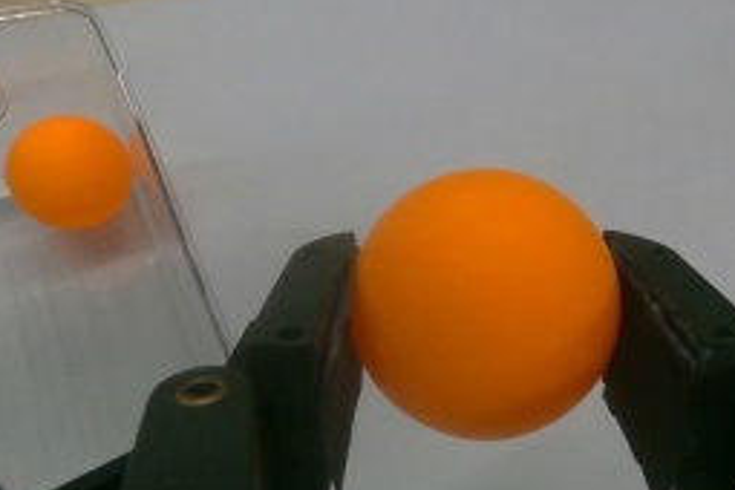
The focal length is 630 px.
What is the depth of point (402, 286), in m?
0.074
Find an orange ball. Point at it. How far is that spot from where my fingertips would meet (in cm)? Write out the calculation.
Where the fingertips would meet: pixel (471, 286), depth ≈ 11.4 cm
Orange ball: pixel (488, 292), depth ≈ 7.1 cm
Forward = object depth − fingertip depth = 7.1 − 11.4 = -4.3 cm
Right of the fingertips ≈ -0.2 cm
Down from the fingertips ≈ -0.2 cm
Total distance = √(forward² + right² + down²) = √((-4.3)² + (-0.2)² + (-0.2)²) = 4.3 cm
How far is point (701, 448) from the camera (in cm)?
6.7
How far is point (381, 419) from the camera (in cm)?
21.6
